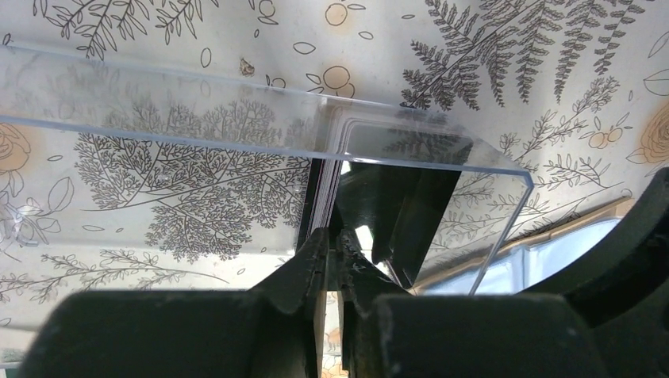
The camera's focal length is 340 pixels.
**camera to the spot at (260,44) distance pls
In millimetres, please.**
134

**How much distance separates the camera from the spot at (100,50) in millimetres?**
126

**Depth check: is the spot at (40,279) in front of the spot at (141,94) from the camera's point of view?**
No

